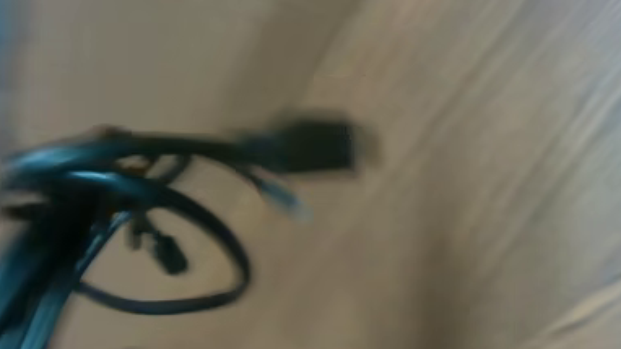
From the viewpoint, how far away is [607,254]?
1.261 ft

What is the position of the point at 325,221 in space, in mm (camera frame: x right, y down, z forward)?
(19, 55, 608)

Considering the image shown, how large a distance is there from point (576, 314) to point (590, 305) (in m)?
0.014

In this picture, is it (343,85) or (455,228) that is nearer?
(455,228)

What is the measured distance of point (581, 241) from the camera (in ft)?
1.309

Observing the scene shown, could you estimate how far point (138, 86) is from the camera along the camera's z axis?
525mm

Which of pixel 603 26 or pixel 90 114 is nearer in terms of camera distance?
pixel 603 26

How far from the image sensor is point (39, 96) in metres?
0.482

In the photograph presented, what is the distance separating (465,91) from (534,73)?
0.065 m

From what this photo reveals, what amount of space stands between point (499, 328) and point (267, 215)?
1.104ft

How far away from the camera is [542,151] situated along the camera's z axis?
1.390ft

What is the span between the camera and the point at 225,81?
57.3 centimetres

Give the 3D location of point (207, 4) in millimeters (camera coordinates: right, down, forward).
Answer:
(-91, -153, 496)

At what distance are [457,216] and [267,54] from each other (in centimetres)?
26.3

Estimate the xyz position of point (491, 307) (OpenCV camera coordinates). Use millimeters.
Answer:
(163, 120, 454)

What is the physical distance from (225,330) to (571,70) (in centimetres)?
56.7

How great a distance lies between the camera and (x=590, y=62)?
0.397 metres

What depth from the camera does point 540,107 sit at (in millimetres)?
426

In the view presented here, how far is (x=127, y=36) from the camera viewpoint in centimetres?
48.1

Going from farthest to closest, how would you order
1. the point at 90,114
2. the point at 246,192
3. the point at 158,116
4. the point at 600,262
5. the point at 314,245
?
the point at 246,192 → the point at 314,245 → the point at 158,116 → the point at 90,114 → the point at 600,262

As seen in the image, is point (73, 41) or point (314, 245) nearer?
point (73, 41)

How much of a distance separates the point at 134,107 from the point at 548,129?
1.271 feet

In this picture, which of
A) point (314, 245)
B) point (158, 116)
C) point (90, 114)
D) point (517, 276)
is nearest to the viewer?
point (517, 276)
